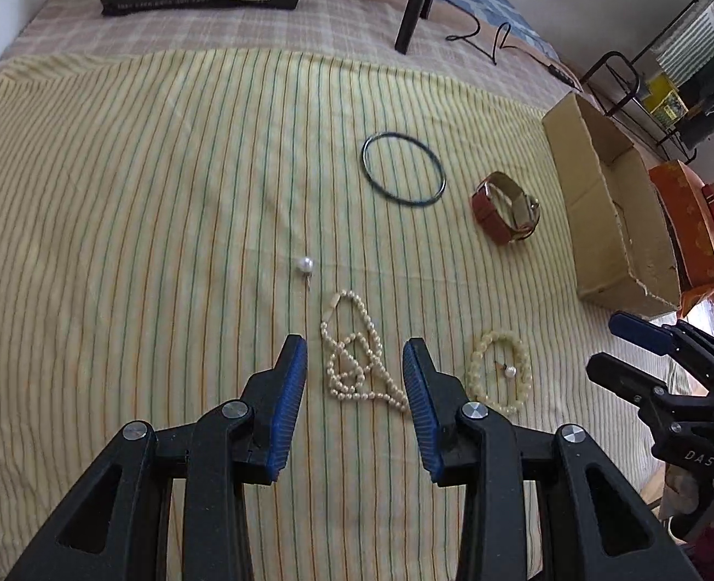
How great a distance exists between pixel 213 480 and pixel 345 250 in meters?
0.161

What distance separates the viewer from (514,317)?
232 millimetres

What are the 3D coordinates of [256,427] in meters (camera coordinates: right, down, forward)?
(-0.025, 0.034, 0.077)

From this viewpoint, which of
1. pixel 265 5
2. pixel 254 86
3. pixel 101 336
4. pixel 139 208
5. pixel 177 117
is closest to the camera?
pixel 101 336

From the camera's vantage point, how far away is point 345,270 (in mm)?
199

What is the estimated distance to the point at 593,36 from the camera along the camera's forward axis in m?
1.215

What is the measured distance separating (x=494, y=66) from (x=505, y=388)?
1.371 ft

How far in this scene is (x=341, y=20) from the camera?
28.9cm

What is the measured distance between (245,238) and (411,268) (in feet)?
0.343

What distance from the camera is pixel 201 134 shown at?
7.51 inches

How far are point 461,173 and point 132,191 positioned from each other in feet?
0.804

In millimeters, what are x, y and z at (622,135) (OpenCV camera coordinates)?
(378, -207, 328)

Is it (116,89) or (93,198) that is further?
(116,89)

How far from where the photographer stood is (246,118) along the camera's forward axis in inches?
8.11

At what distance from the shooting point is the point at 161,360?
150 millimetres

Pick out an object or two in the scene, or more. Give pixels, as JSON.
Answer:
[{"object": "cream pearl necklace", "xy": [357, 397]}, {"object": "pale bead bracelet", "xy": [472, 374]}]

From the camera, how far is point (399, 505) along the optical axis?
16.9 cm

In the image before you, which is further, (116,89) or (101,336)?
(116,89)
